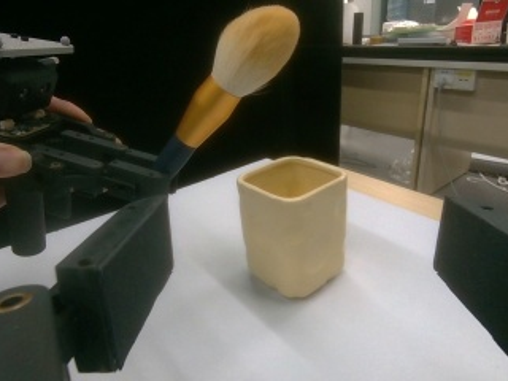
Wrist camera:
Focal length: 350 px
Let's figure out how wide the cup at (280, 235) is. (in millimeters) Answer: 96
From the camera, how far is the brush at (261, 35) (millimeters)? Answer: 173
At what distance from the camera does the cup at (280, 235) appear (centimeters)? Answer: 29.1
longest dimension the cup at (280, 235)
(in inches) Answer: 5.5
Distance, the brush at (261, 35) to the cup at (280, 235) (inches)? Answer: 6.5
